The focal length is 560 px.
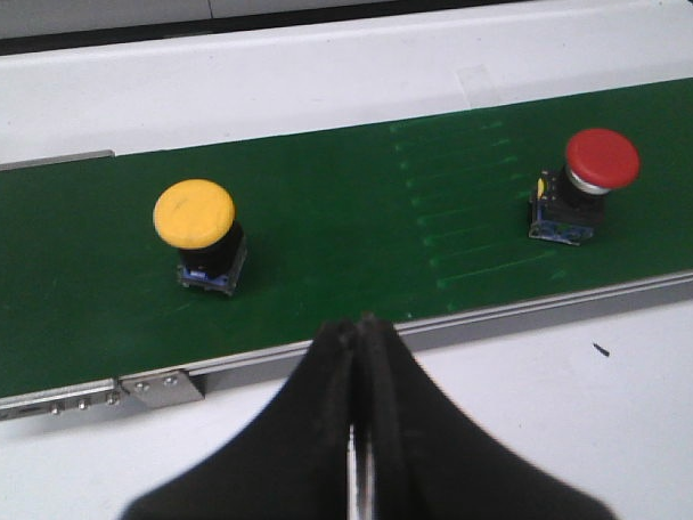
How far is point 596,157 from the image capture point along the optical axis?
0.302 metres

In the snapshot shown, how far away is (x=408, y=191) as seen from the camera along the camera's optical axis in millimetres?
362

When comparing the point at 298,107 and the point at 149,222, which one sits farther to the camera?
the point at 298,107

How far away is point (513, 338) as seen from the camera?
0.396m

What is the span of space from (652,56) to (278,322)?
1.452 feet

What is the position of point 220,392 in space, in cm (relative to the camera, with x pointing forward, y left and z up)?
(37.4, 8.2, -8.7)

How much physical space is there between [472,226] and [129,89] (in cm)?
31.7

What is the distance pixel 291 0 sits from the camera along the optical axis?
0.503 metres

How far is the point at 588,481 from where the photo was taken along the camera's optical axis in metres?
0.358

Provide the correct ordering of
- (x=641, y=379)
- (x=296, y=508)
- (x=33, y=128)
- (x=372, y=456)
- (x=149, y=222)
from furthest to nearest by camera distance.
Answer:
(x=33, y=128), (x=641, y=379), (x=149, y=222), (x=372, y=456), (x=296, y=508)

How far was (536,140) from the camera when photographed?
38.1cm

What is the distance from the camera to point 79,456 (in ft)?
1.164

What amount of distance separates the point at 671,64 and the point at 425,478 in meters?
0.573

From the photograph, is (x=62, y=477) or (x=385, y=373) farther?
(x=62, y=477)

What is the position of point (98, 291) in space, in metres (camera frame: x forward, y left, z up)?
(0.326, 0.142, -0.018)

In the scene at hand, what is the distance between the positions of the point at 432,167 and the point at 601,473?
22.1cm

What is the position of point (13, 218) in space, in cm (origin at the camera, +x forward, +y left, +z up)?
(34.4, 20.2, 2.6)

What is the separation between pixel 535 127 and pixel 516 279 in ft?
0.392

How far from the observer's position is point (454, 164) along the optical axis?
1.219ft

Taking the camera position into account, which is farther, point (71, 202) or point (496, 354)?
point (496, 354)

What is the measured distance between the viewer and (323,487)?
0.215 ft

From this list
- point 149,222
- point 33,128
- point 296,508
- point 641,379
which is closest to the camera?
point 296,508

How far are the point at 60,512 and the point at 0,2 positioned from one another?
38.9 centimetres
